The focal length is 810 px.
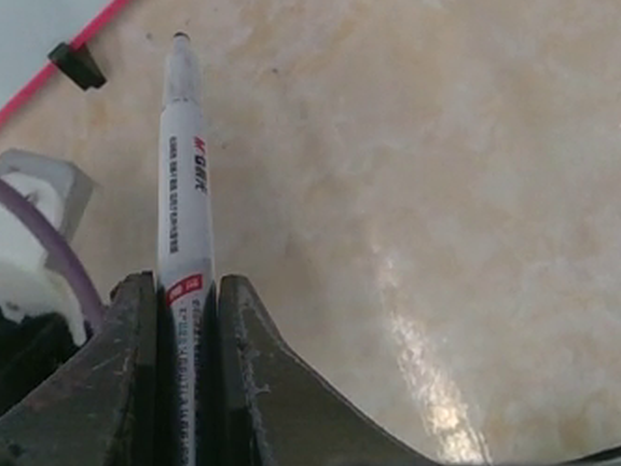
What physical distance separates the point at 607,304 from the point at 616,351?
2.3 cm

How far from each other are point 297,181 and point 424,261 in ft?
0.267

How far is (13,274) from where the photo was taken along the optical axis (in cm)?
30.4

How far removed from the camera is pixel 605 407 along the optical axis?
0.416 m

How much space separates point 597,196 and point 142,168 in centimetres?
25.1

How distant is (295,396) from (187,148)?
0.077 m

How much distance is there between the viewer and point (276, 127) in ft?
1.490

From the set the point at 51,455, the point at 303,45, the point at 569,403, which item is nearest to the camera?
the point at 51,455

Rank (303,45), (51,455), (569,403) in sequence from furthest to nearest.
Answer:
(303,45)
(569,403)
(51,455)

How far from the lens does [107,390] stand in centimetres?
8.8

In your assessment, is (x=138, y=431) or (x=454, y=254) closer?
(x=138, y=431)

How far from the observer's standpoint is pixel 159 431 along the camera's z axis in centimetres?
7.8

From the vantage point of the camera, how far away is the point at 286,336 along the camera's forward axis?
0.458m

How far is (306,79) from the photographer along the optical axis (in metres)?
0.448

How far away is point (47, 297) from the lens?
313 mm

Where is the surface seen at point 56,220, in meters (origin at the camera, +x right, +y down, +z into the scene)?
(-0.098, -0.005, 0.302)

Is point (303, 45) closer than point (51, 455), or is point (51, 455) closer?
point (51, 455)

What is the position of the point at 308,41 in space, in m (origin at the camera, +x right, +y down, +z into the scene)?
(-0.002, -0.107, 0.447)

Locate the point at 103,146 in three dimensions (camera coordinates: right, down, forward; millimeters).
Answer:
(-128, -53, 484)

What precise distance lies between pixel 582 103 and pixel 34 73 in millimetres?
305

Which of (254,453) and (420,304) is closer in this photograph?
(254,453)

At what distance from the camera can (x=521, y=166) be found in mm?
421

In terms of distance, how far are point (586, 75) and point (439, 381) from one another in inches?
6.77
